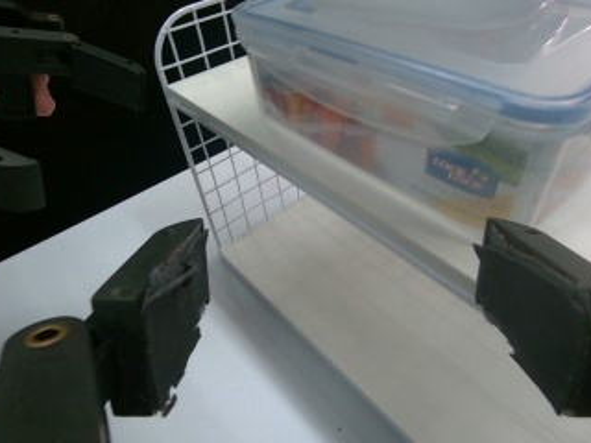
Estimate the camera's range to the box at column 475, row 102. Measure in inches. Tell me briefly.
In this image, the depth of the box at column 475, row 102 is roughly 5.1 inches.
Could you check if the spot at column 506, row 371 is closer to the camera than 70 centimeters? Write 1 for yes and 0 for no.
1
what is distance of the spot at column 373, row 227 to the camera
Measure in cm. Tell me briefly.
In camera coordinates, the spot at column 373, row 227 has a depth of 19.0 centimeters.
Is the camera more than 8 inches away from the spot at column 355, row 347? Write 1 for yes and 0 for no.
1
